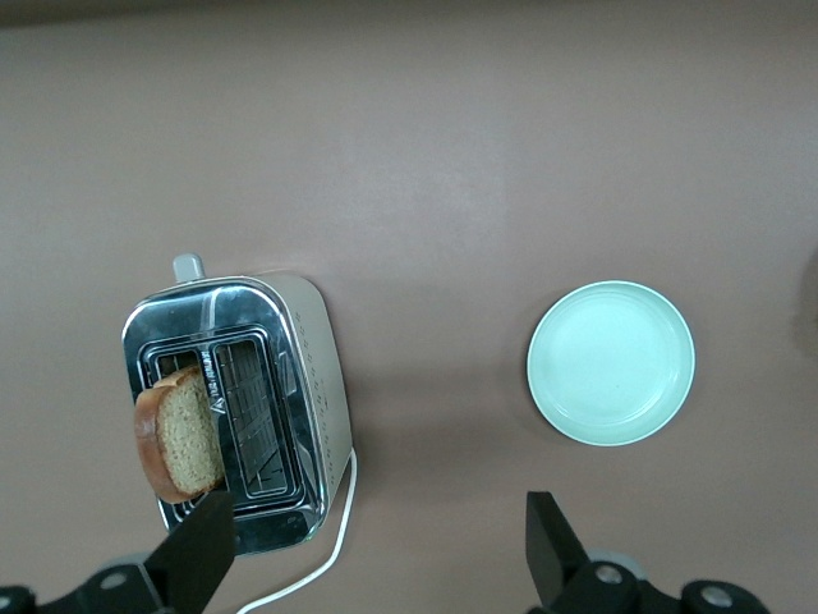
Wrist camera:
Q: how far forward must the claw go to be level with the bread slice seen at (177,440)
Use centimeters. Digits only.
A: 23.6
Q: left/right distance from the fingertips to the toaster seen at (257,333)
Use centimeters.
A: 12.3 to the left
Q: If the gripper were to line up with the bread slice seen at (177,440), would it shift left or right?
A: left
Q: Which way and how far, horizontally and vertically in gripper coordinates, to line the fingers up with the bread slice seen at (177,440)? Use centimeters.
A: 18.5 to the left, then 6.4 down
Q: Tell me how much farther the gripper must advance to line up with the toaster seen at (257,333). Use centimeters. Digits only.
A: 26.2
